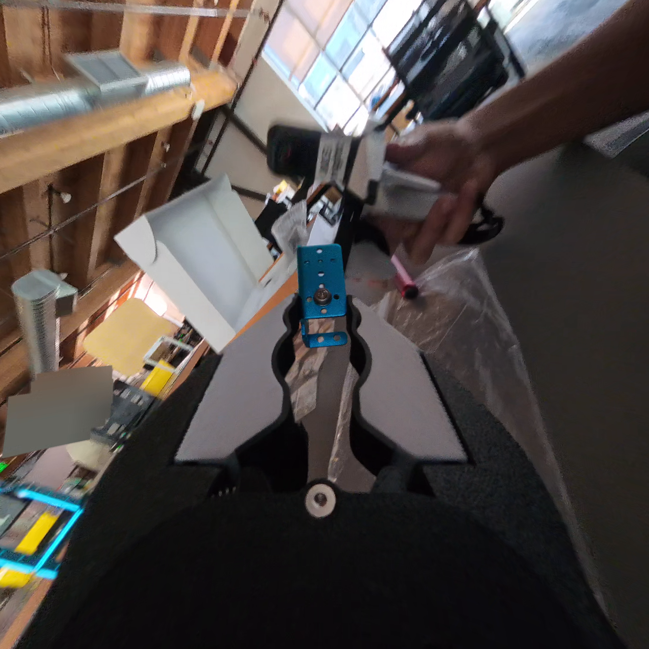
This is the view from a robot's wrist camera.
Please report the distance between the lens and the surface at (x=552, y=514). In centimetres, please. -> about 5.3 cm
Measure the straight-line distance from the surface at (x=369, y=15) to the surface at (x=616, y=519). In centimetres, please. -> about 659.4 cm
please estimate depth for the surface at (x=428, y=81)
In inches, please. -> about 68.0 in
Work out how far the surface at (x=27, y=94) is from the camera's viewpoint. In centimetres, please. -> about 217.5 cm
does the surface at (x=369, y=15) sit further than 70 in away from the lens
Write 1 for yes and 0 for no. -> 1
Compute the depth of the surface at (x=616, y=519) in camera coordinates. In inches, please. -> about 4.4 in
